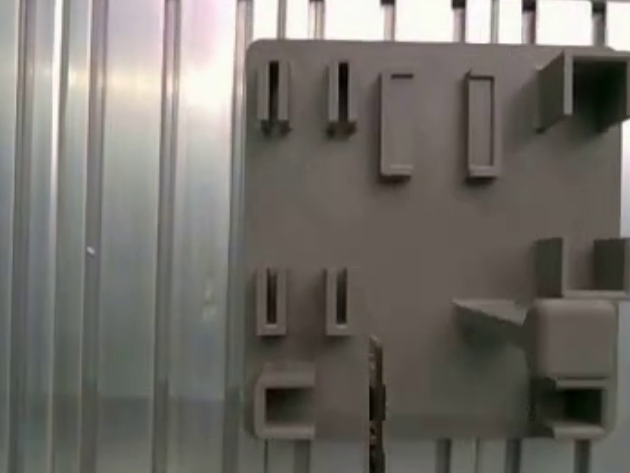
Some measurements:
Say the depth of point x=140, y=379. 39.4 cm
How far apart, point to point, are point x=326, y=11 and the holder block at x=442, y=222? 13.2 cm
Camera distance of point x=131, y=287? 39.6 cm
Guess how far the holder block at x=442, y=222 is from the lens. 39.2 cm
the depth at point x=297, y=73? 39.6 cm
